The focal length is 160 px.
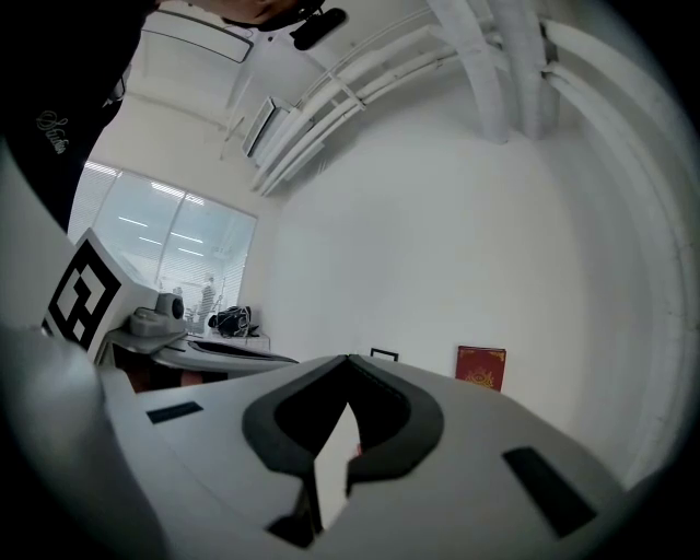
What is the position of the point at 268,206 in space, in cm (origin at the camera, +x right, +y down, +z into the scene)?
(-127.9, -111.1, 231.1)

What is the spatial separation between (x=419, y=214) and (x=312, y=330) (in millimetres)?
1044

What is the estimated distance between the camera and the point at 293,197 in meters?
2.087

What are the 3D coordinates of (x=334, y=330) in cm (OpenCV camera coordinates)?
(-10.3, 34.6, 102.3)

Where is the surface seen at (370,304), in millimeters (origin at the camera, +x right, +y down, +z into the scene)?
(108, 149, 874)

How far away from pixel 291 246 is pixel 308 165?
1.251m

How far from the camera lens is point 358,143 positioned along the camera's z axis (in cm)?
129.0

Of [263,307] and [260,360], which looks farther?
[263,307]

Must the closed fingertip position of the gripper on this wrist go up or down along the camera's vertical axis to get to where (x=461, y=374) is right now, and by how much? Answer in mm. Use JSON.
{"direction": "down", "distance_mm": 299}

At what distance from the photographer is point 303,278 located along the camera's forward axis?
1.411 meters

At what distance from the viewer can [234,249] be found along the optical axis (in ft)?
6.595

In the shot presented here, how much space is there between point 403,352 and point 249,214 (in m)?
2.564

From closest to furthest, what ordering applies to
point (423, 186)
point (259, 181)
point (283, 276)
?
point (423, 186)
point (283, 276)
point (259, 181)

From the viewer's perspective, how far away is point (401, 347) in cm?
70.4

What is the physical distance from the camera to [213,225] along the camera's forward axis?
1.787 metres

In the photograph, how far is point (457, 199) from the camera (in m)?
0.639

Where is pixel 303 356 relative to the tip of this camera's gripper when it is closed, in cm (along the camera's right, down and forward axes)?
(-36.2, 57.4, 109.8)

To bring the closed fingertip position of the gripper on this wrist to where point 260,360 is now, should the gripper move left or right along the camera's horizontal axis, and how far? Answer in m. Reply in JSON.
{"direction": "left", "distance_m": 0.059}

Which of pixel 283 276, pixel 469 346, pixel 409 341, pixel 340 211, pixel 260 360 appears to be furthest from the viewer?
pixel 283 276

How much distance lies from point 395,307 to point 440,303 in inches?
8.41

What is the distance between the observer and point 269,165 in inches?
65.49

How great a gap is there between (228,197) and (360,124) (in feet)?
6.434

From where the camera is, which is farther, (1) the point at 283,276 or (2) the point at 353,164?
(1) the point at 283,276

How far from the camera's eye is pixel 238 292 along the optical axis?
6.668ft

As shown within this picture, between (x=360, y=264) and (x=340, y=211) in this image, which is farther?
(x=340, y=211)

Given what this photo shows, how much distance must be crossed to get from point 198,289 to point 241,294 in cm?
56.9

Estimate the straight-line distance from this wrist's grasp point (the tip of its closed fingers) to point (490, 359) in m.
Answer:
0.617
